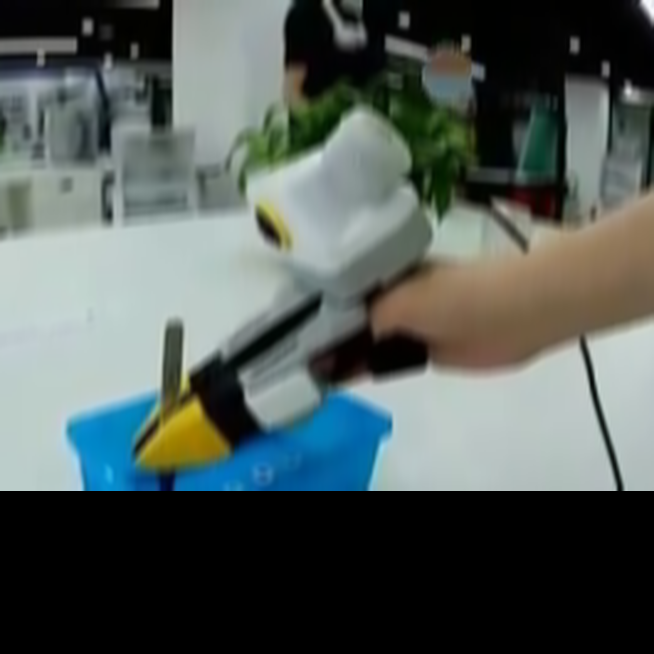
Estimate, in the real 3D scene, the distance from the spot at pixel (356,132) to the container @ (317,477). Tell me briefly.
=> Somewhere around 17.9 cm.
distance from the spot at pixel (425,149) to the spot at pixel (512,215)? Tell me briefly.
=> Straight line: 16.0 cm.
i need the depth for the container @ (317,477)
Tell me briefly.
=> Roughly 26.5 cm from the viewpoint.
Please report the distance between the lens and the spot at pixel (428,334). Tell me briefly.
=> The camera is 24.9 cm from the spot at pixel (428,334).
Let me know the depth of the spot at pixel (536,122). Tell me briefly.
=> Its depth is about 181.8 cm.
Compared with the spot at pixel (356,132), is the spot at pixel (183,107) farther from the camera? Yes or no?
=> Yes
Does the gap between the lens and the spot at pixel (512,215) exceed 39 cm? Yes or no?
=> Yes
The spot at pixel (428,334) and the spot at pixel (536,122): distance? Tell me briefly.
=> Around 181.4 cm, point to point.
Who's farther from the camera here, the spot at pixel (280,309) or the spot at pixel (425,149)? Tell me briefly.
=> That would be the spot at pixel (425,149).
